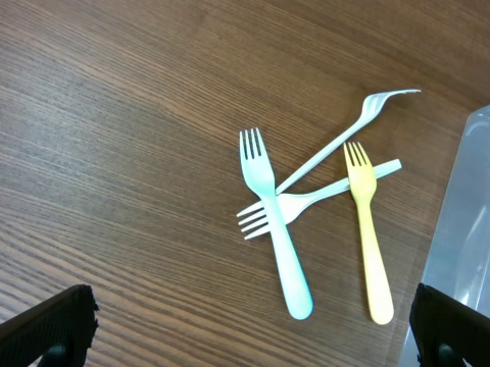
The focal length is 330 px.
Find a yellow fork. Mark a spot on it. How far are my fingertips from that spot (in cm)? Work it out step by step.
Where the fingertips would meet: pixel (251, 301), depth ≈ 9.5 cm
Yellow fork: pixel (359, 166), depth ≈ 29.0 cm
Forward = object depth - fingertip depth = 29.0 - 9.5 = 19.5 cm
Right of the fingertips ≈ 9.3 cm
Down from the fingertips ≈ -4.9 cm
Total distance = sqrt(forward^2 + right^2 + down^2) = sqrt(19.5^2 + 9.3^2 + (-4.9)^2) = 22.2 cm
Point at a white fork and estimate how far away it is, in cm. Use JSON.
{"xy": [293, 202], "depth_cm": 27.3}
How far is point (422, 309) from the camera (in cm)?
9.0
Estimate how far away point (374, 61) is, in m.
0.317
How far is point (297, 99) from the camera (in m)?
0.294
